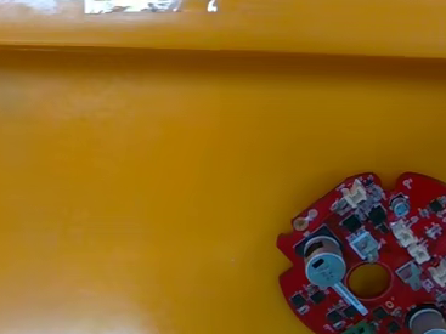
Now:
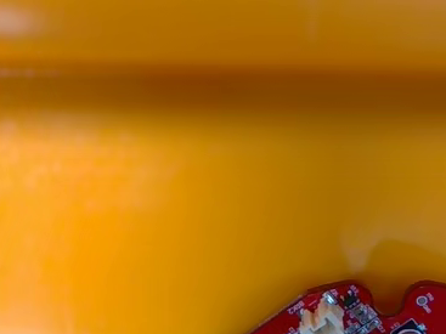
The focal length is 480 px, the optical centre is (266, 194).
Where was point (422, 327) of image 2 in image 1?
[406, 197]
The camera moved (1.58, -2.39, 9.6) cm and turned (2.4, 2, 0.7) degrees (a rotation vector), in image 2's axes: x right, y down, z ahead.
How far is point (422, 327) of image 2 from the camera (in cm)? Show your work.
Match in image 1: (406, 197)
Lens distortion: small
Without the rotation = (406, 197) rotated by (-2.4, -2, -0.7) degrees = (388, 215)
Disparity in y = 215 - 327 = -112 px
Pixels from centre = 215 - 194 = 21 px
Depth = (focal length · move down - pixels from centre · move ahead) / disparity = (480 · (-2.39) - 21 · 9.6) / (-112) = (-1147.2 - 201.6) / (-112) = -1348.8 / (-112) = 12.0 cm
